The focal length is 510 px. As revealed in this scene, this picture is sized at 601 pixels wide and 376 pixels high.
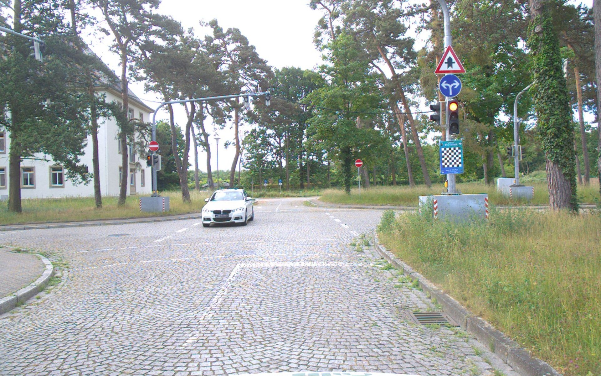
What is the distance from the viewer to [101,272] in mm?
10495

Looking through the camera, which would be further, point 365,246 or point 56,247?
point 56,247

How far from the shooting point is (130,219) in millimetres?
27473

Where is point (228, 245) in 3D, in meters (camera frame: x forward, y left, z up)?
(13.84, 2.11, -1.57)

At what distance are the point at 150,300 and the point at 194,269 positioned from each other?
276 centimetres

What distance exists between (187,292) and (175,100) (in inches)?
1017

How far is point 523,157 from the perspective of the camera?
103 feet

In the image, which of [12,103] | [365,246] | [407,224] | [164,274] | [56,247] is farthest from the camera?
[12,103]

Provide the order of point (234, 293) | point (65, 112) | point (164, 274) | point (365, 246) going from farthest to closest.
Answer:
point (65, 112) → point (365, 246) → point (164, 274) → point (234, 293)

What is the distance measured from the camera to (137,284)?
8.74 meters

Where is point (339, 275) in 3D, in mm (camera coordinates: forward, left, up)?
(8914, -607, -1521)

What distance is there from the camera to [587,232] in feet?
34.0

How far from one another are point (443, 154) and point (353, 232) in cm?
2292

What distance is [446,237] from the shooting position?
9.57m

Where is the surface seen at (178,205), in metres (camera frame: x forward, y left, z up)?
(36.16, 9.09, -1.36)

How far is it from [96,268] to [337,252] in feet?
17.9

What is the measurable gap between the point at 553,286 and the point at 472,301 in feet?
3.85

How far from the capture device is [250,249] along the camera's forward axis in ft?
41.2

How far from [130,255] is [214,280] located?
16.4ft

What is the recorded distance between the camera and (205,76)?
34.3 m

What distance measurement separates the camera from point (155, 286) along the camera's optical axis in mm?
8257

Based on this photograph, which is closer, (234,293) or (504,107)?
(234,293)

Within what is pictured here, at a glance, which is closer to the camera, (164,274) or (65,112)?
(164,274)
